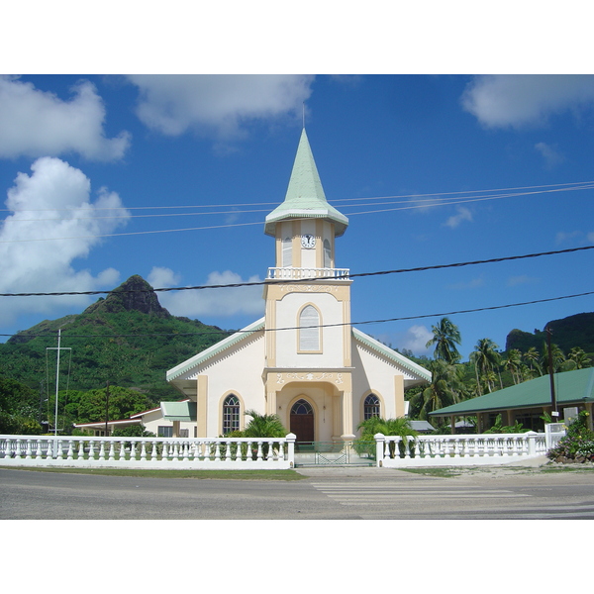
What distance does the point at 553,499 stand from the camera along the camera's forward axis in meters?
12.6

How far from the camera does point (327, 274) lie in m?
30.5

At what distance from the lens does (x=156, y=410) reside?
5850 cm

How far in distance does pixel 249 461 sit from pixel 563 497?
1134cm

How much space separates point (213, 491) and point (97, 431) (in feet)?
208

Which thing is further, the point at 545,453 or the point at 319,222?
the point at 319,222

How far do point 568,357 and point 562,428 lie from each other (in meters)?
53.8

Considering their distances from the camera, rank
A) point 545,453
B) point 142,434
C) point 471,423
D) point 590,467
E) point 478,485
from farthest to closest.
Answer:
point 471,423, point 142,434, point 545,453, point 590,467, point 478,485

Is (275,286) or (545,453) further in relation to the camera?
(275,286)

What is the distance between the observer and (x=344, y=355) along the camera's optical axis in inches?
1142

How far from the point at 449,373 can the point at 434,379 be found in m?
1.83

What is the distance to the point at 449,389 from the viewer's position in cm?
6097

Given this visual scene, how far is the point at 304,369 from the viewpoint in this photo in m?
28.5

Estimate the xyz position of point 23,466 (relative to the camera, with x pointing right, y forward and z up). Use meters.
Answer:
(-9.10, 21.19, -5.64)

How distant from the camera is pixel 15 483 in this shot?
14867 mm

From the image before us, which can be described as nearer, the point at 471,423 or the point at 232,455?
the point at 232,455

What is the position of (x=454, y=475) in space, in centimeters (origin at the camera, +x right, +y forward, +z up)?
(459, 1852, -519)

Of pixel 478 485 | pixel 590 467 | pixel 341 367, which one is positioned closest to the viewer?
pixel 478 485

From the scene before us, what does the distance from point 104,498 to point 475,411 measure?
112 feet

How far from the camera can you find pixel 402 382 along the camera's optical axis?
31.0 m

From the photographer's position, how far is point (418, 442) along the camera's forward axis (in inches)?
883

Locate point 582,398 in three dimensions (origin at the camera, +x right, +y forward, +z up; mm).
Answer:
(14580, 32531, -5180)

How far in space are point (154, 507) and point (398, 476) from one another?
359 inches
